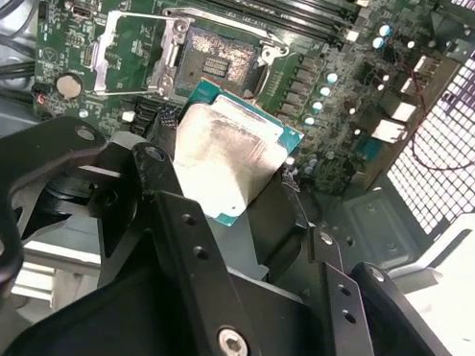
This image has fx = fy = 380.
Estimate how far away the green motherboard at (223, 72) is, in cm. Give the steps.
Physical size ≈ 29.9 cm
Edge pixels: (35, 72), (402, 72)
Apparent size = 402 - 35 = 367 px
Depth = focal length * physical size / apparent size = 380 * 29.9 / 367 = 31.0 cm
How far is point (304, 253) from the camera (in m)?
0.113
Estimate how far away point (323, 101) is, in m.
0.324
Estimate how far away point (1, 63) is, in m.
0.330
